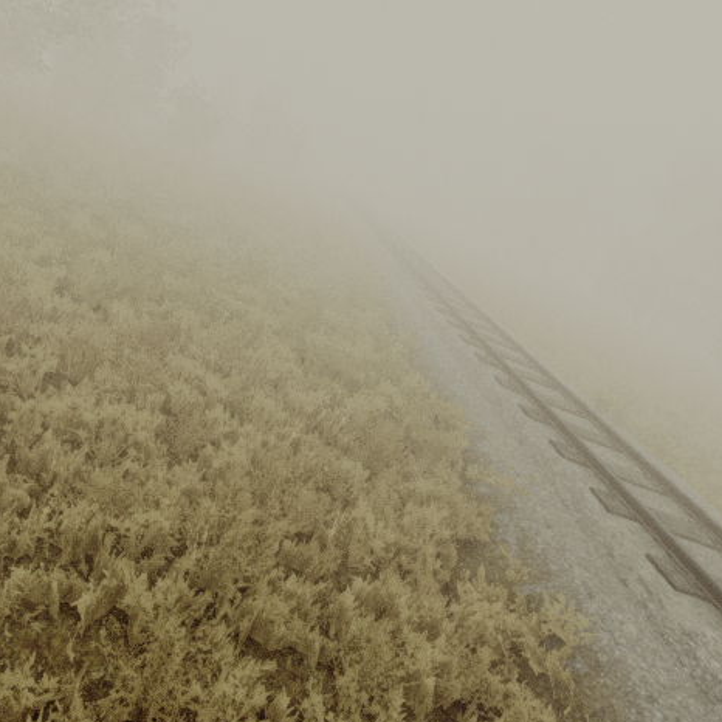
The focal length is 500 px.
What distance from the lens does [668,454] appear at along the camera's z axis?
38.1 feet

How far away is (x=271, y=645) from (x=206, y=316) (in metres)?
5.40

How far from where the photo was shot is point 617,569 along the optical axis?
20.1 ft

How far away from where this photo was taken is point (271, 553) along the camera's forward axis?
14.0ft

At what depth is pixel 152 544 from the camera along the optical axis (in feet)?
13.4

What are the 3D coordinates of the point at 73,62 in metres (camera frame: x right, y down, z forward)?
(-15.73, -16.34, 24.58)

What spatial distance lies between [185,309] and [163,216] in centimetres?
510

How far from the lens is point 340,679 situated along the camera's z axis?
3.52 m

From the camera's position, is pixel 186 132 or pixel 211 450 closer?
pixel 211 450

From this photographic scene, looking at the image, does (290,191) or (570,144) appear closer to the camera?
(290,191)

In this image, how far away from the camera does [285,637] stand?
150 inches

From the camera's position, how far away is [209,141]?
94.4 feet

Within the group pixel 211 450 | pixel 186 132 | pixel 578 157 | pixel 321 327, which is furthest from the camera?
pixel 578 157

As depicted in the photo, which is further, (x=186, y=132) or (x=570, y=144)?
(x=570, y=144)

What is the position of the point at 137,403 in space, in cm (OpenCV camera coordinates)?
(-247, 46, 529)

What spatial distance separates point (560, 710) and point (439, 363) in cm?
682

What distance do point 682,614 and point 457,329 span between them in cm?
883

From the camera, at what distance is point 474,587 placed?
512 centimetres

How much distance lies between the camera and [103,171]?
42.8 feet

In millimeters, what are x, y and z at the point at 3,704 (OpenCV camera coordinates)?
(-1879, 1790, 2587)

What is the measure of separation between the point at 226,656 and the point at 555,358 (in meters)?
16.5

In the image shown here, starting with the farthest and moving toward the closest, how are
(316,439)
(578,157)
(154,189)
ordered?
(578,157) > (154,189) > (316,439)

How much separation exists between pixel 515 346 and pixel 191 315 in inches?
382
